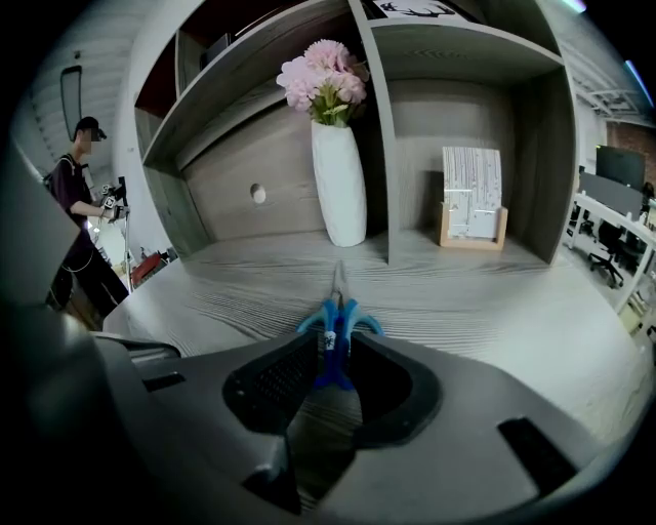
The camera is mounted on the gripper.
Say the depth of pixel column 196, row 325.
Pixel column 196, row 325 sits about 0.149m away.

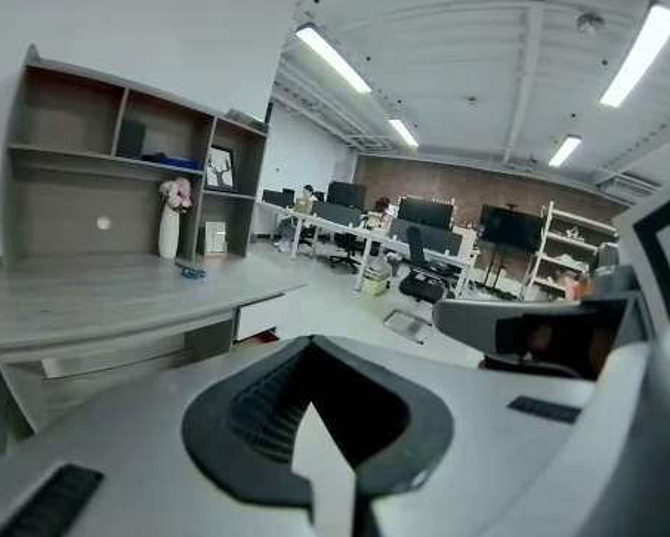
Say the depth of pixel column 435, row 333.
Pixel column 435, row 333 sits about 2.252m away.

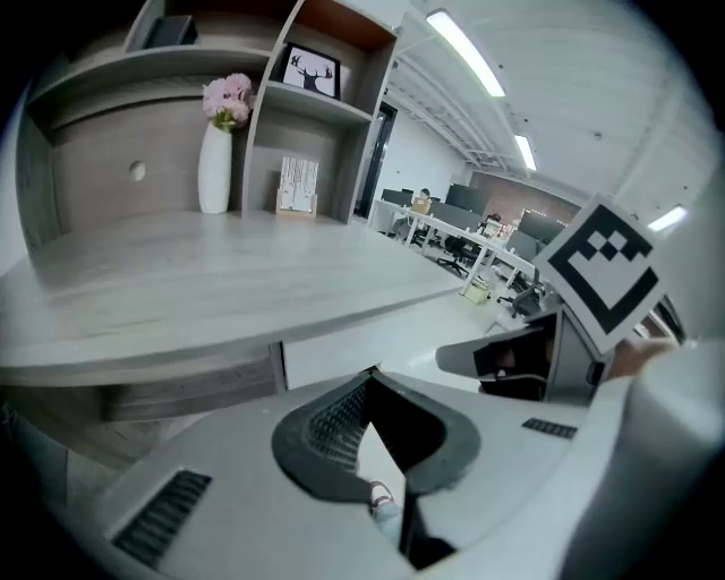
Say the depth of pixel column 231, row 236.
Pixel column 231, row 236 sits about 0.210m away.

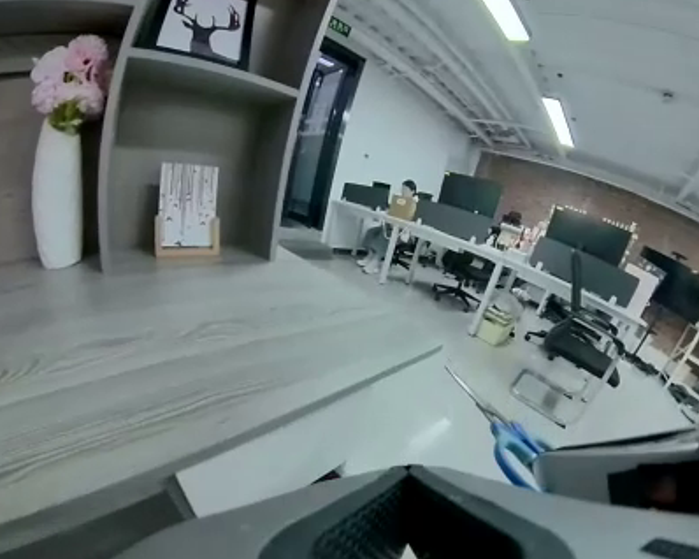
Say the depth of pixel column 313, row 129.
Pixel column 313, row 129 sits about 3.683m away.

